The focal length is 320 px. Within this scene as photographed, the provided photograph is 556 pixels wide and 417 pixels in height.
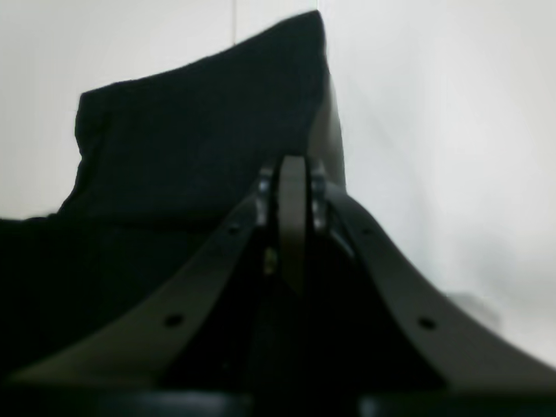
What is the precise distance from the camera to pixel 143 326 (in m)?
0.057

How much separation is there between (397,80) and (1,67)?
1.121 feet

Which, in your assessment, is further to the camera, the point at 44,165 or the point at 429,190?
the point at 44,165

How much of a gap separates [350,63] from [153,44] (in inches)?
5.72

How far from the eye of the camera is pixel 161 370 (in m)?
0.046

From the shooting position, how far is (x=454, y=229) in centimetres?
14.4

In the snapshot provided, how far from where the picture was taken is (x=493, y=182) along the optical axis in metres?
0.141

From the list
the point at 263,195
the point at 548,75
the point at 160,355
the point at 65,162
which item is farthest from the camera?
the point at 65,162

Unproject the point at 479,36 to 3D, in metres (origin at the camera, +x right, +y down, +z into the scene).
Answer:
(0.101, -0.086, 0.151)

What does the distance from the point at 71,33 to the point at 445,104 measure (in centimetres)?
29.0

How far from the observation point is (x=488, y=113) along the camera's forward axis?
0.145 meters

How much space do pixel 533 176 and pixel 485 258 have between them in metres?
0.043

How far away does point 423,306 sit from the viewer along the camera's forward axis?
60mm

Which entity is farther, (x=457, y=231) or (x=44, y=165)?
(x=44, y=165)

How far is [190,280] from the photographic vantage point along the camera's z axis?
0.070 metres

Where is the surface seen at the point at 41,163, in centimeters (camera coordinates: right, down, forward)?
(-18.4, -3.5, 25.9)

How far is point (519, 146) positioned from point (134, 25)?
26.3 centimetres

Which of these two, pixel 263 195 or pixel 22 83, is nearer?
pixel 263 195

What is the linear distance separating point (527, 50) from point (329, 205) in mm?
136

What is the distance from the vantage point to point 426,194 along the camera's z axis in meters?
0.151

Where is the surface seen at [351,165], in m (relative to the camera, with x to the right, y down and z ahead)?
(0.039, -0.023, 0.166)

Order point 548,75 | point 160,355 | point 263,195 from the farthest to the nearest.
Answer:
point 548,75, point 263,195, point 160,355

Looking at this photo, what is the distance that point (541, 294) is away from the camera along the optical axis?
0.128m
